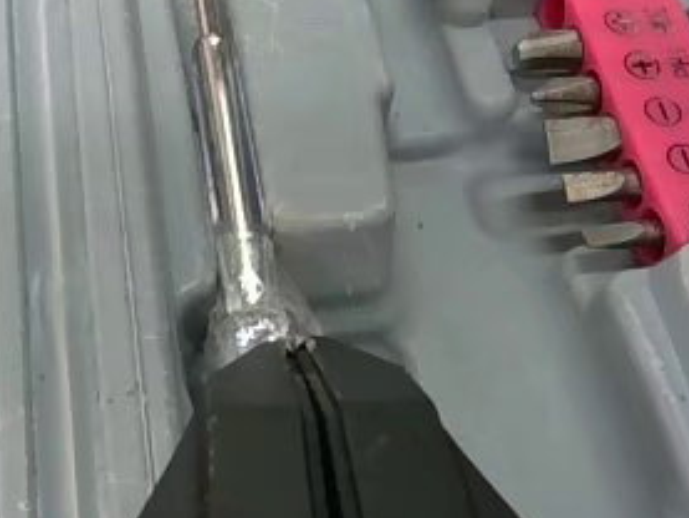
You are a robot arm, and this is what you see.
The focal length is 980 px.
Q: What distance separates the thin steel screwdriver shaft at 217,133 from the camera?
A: roughly 12.2 cm
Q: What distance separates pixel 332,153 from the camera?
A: roughly 12.2 cm
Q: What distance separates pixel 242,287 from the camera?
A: roughly 10.8 cm
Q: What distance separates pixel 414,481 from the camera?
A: roughly 6.9 cm
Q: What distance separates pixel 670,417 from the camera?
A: roughly 11.0 cm
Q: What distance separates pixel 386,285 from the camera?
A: roughly 12.0 cm
